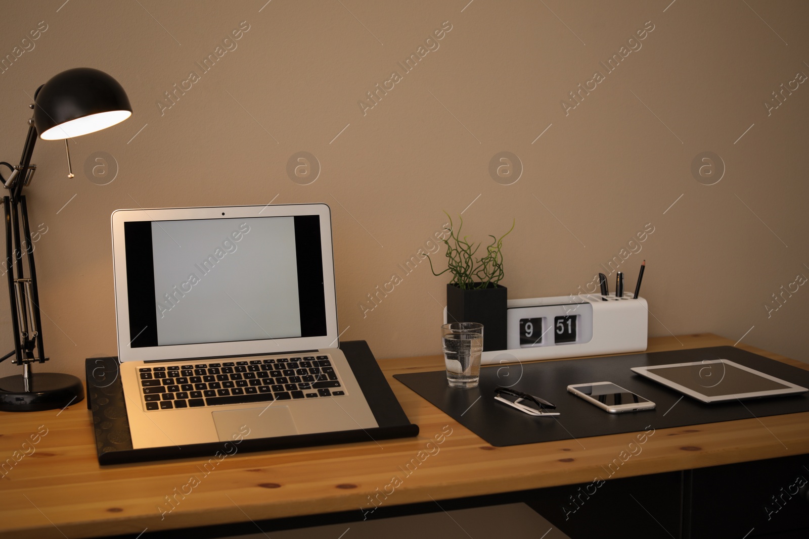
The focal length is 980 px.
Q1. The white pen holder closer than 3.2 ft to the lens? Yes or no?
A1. No.

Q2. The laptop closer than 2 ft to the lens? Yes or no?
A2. No.

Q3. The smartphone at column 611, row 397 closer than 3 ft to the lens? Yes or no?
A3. No.

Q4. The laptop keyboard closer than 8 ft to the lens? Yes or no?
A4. Yes.

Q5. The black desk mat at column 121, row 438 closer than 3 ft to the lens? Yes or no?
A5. No.

